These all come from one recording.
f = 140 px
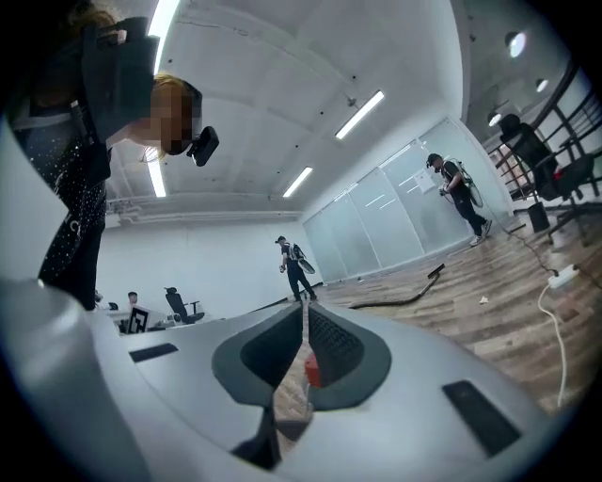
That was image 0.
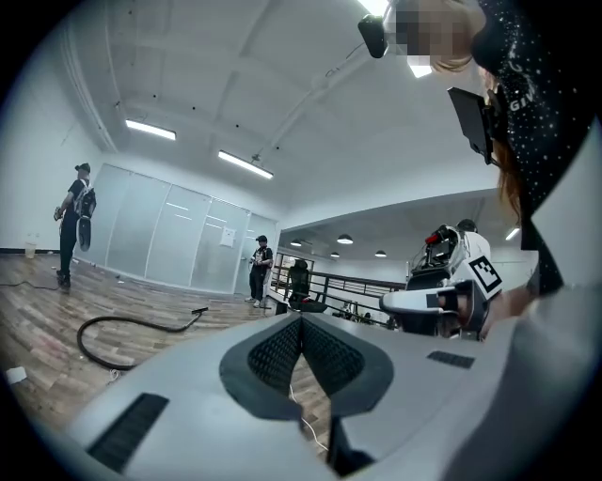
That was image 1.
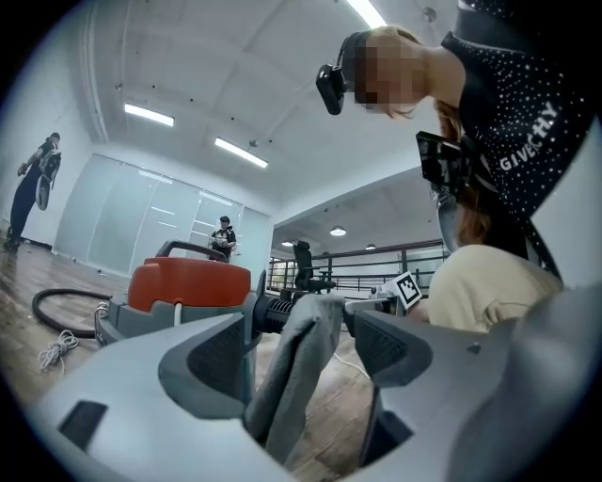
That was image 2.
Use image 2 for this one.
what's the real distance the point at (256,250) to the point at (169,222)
2.39 m.
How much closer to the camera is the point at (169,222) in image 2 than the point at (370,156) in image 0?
0.72 m.
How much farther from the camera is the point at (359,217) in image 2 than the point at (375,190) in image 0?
2.61 m.
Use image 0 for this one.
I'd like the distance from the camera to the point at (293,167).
4.32 m.
